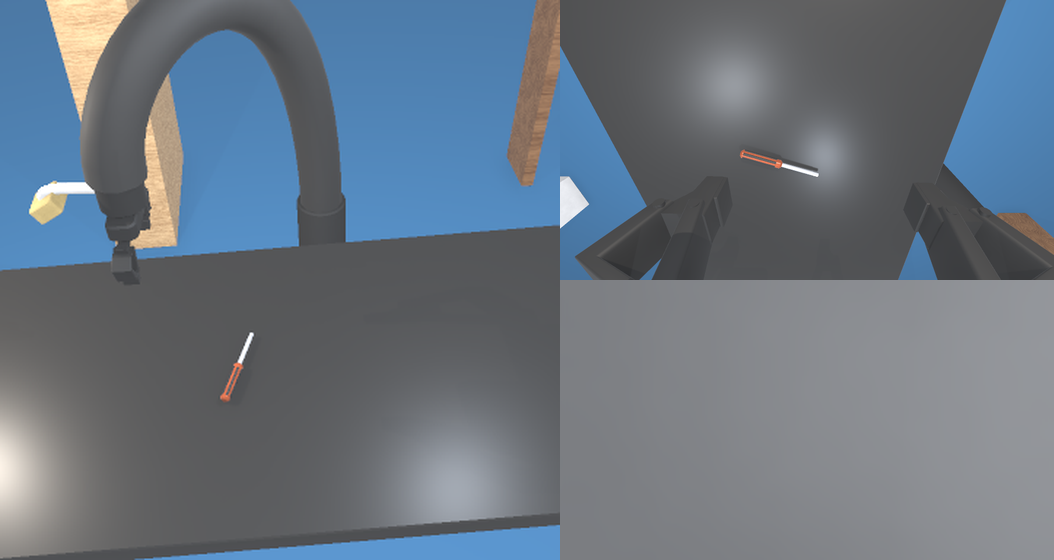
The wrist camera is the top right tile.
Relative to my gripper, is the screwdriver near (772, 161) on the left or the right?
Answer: The answer is left.
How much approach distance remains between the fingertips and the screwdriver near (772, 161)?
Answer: Looks like 18.4 cm.
